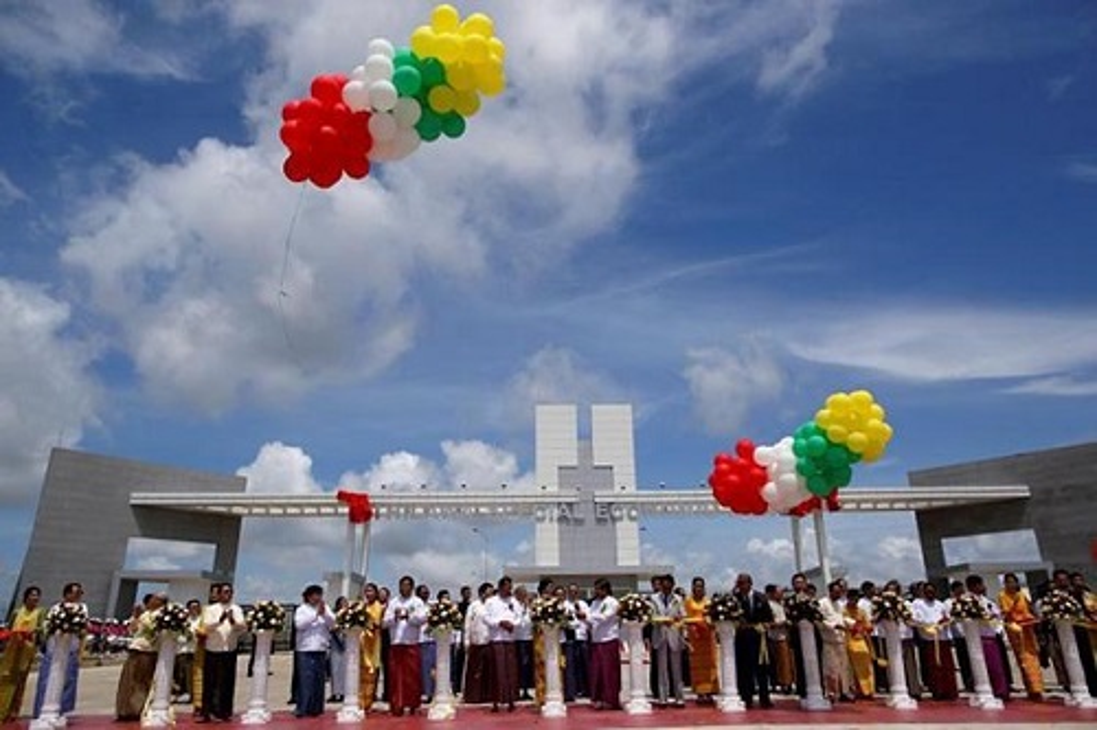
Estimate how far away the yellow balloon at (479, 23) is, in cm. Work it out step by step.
Edges: (460, 24), (494, 24)
Actual span ≈ 36.1 cm
Span in the image = 494 − 460 = 34 px
Focal length ≈ 780 px
Distance = focal length × actual span ÷ span in the image = 780 × 36.1 ÷ 34 = 828.2 cm
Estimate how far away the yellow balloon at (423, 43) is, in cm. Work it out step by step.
Edges: (423, 25), (423, 58)
Actual span ≈ 35.6 cm
Span in the image = 58 − 25 = 33 px
Distance = focal length × actual span ÷ span in the image = 780 × 35.6 ÷ 33 = 841.5 cm
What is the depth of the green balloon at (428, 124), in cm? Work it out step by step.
Edges: (428, 108), (428, 142)
Actual span ≈ 38.3 cm
Span in the image = 142 − 108 = 34 px
Distance = focal length × actual span ÷ span in the image = 780 × 38.3 ÷ 34 = 878.6 cm
